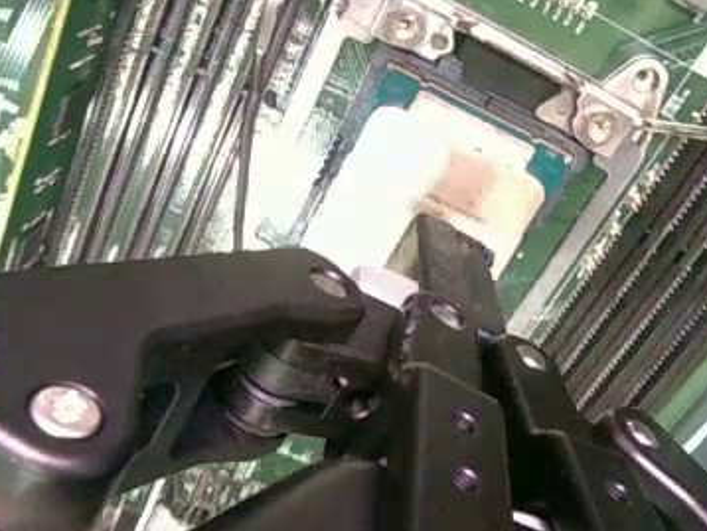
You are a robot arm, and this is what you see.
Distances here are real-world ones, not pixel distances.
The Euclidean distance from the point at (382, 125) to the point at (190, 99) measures 4.3 centimetres.
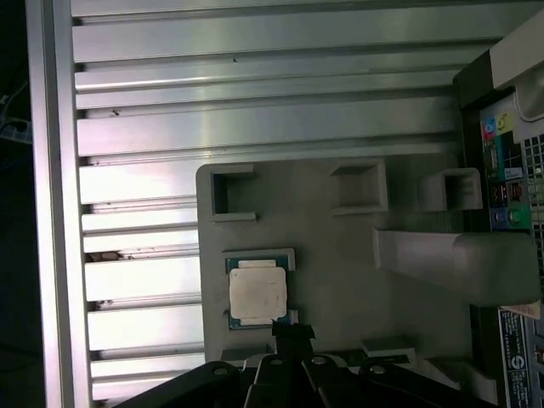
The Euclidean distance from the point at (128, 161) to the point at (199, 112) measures 7.1 centimetres.
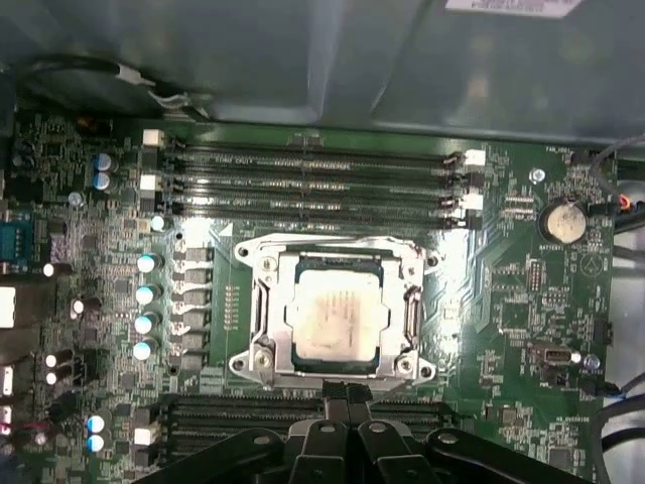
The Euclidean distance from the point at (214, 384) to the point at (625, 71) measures 20.9 centimetres.
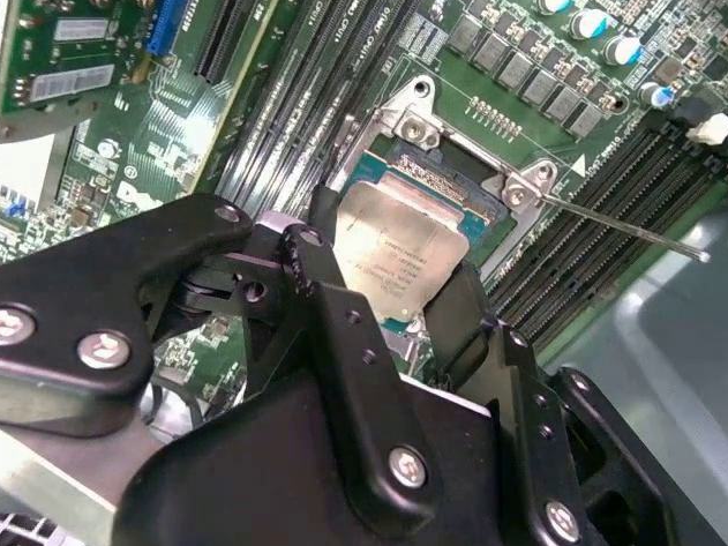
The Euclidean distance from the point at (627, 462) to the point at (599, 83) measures 12.5 centimetres.
